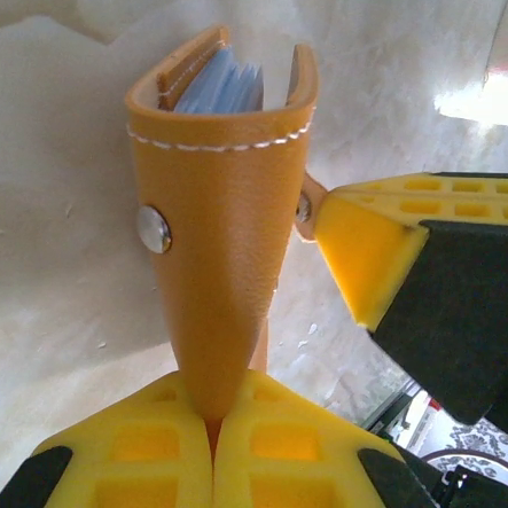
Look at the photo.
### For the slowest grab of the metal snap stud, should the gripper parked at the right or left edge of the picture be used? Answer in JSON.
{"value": "right"}

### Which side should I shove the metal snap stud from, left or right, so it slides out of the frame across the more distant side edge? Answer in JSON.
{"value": "left"}

